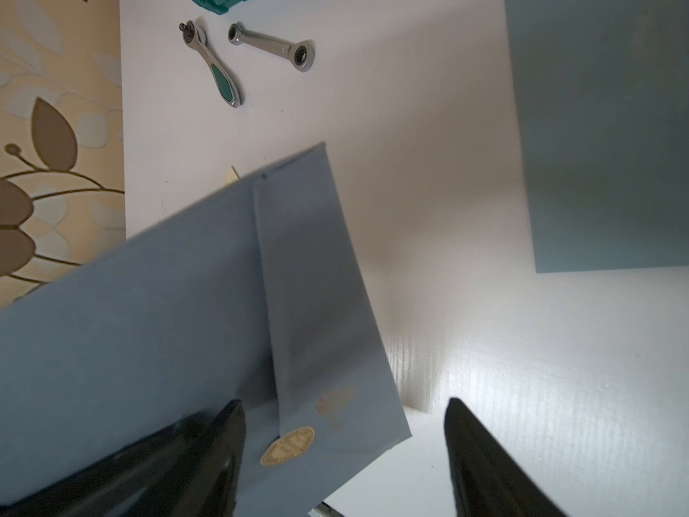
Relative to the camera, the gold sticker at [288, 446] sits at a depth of 0.138 meters.
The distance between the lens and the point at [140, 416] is 0.083 meters.
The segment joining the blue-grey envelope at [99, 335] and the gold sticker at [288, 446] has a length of 0.101 meters.
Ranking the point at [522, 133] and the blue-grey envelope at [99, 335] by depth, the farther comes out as the point at [522, 133].
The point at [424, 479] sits 0.232 meters from the camera.
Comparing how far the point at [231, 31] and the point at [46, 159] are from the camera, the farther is the point at [46, 159].
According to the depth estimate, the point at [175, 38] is 0.414 meters from the camera.
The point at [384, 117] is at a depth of 0.234 meters.
